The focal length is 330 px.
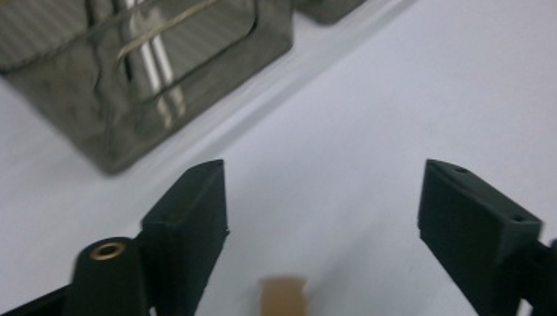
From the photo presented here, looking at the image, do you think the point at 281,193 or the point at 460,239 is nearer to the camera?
the point at 460,239

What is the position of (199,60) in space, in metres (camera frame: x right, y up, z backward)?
(-0.043, 0.053, -0.183)

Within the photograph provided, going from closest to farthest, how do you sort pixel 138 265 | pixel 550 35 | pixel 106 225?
pixel 138 265 < pixel 106 225 < pixel 550 35

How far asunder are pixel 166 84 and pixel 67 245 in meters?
0.095

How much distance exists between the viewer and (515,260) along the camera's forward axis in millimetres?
66

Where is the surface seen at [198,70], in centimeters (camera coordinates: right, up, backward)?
(-4.4, 4.8, -18.5)

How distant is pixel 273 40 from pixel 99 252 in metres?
0.179

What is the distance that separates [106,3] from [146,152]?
6.62 inches

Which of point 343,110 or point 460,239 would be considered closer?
point 460,239

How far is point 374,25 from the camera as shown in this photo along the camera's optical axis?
243 millimetres

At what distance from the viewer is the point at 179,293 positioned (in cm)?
6.9

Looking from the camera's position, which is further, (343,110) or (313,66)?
(313,66)

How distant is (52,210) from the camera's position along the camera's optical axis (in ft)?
0.591

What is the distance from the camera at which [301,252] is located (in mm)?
155

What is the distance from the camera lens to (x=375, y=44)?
0.231 m

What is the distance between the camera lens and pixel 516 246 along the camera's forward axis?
6.5cm

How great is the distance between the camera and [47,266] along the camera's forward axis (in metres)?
0.163

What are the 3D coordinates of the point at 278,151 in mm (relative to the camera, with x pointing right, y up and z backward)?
(0, 4, -188)

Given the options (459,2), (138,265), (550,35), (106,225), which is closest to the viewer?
(138,265)

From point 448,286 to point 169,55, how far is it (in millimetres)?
177

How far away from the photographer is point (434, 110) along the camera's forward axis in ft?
0.638

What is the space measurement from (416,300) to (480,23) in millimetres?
207

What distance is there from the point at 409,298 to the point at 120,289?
0.123 meters
